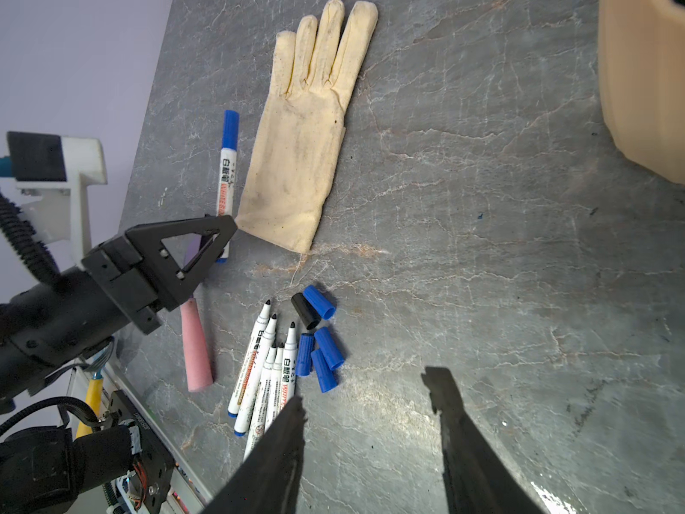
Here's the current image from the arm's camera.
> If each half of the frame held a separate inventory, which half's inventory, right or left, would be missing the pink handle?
right
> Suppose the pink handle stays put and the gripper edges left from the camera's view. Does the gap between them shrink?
yes
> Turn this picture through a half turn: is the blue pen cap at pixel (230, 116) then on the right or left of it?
right
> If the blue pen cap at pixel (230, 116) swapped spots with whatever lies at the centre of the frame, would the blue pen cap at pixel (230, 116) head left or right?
right
